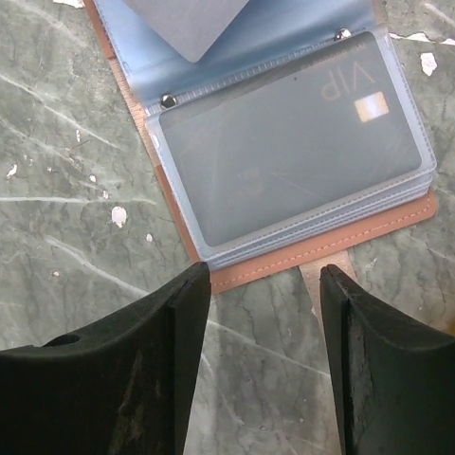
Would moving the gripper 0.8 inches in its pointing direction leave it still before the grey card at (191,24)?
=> yes
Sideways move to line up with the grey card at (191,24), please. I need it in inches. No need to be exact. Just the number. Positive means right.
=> -1
